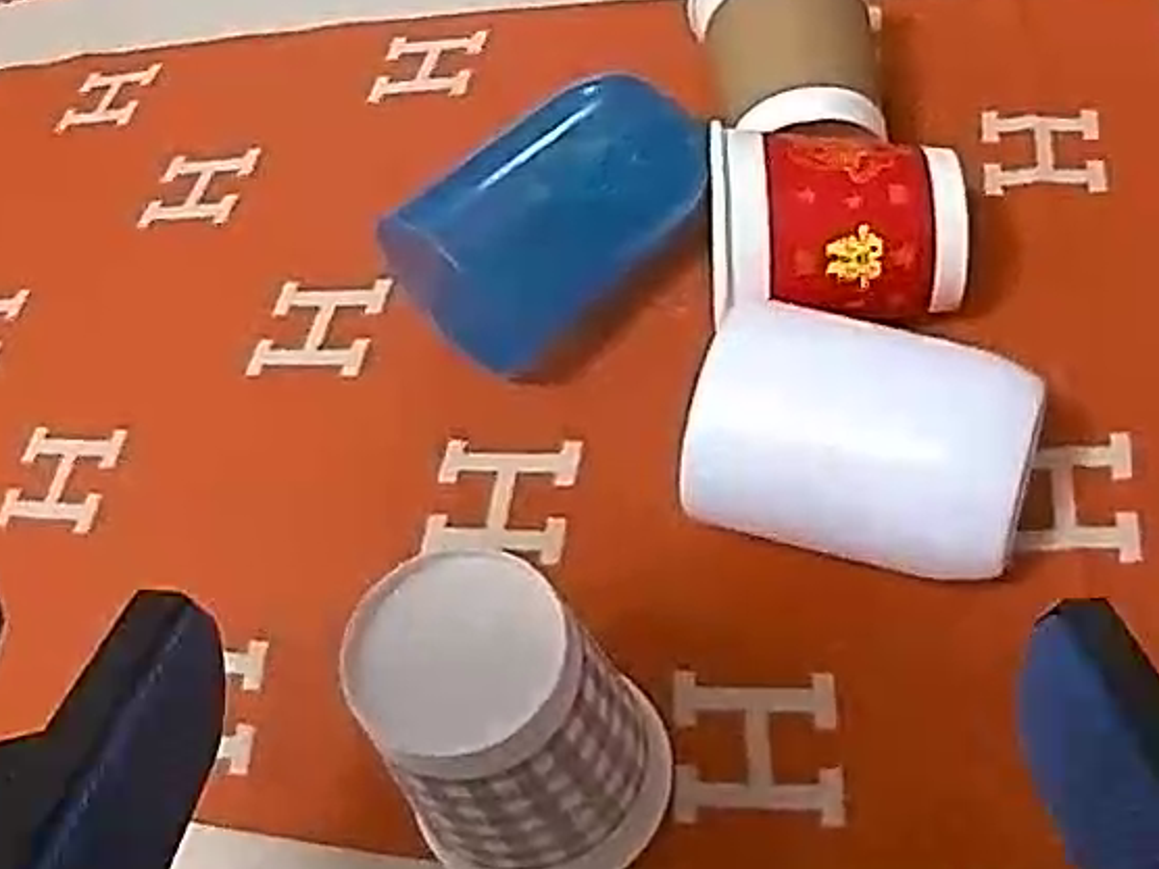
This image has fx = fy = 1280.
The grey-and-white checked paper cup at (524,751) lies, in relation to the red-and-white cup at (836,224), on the left side of it in the image.
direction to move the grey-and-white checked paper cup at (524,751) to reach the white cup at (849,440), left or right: right
